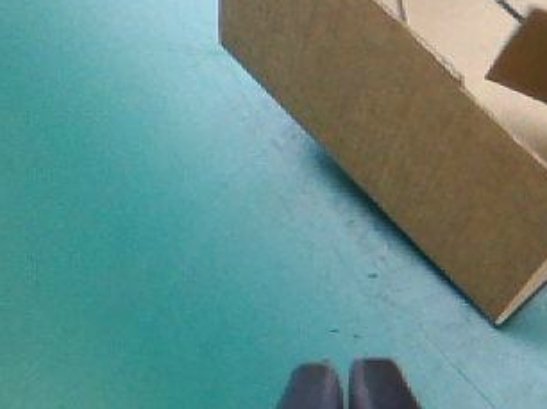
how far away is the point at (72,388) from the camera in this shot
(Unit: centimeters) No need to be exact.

~43 cm

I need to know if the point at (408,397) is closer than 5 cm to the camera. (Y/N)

N

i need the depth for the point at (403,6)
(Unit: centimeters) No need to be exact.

~45 cm

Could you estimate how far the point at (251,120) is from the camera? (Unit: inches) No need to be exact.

~18 in

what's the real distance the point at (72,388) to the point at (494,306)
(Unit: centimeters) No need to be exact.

~20 cm

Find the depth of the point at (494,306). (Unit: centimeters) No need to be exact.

~36 cm

